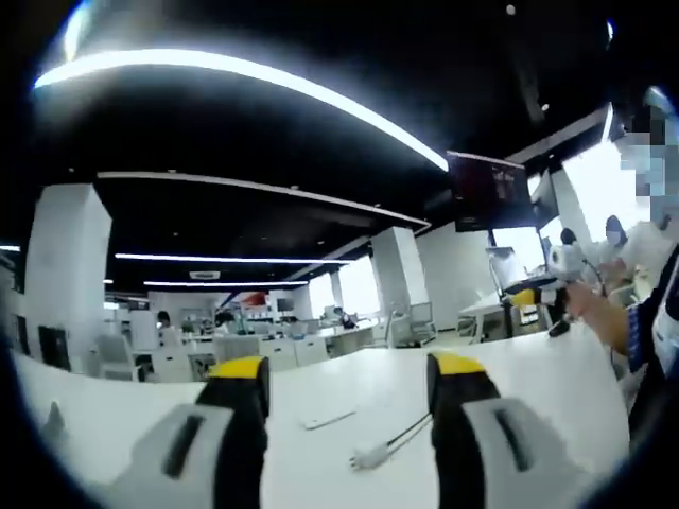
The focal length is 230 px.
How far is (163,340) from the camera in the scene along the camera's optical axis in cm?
218.3

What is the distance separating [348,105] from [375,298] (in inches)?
201.97

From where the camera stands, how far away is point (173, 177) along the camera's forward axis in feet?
6.272

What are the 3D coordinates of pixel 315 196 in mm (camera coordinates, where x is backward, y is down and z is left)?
(-3218, -842, 412)

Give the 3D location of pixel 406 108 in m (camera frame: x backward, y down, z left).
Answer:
(-2.105, -1.667, -0.729)

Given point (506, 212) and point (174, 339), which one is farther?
point (174, 339)

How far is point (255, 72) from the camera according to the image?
1073 millimetres

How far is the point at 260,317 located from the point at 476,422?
19.636 feet

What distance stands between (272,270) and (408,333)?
410.0 cm

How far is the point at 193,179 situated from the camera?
6.987 ft

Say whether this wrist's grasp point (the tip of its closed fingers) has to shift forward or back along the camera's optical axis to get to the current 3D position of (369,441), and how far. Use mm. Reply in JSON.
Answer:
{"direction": "forward", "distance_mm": 170}

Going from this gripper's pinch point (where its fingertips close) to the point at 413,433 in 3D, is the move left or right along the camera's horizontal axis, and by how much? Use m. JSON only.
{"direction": "right", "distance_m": 0.128}

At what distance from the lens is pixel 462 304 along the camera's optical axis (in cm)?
290.6

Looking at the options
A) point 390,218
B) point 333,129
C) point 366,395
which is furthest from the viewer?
point 390,218

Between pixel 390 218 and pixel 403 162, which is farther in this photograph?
pixel 390 218

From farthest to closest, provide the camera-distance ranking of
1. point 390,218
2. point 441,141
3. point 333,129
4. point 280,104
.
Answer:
point 390,218
point 441,141
point 333,129
point 280,104

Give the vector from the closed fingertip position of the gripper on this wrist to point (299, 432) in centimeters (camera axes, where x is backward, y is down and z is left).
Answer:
(-23.1, 32.7, 9.0)

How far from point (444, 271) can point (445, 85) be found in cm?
425.7

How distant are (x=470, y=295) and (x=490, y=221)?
8.319 feet

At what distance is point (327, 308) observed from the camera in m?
6.065

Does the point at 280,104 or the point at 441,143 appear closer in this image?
the point at 280,104

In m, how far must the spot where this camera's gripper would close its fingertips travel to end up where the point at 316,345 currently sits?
2.595

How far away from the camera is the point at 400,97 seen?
1.936m

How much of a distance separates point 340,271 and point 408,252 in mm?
2556

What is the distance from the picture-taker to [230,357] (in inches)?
61.77

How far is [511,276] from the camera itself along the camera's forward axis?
82.8 centimetres

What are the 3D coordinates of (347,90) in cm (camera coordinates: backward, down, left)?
(-179.3, -162.1, -4.0)
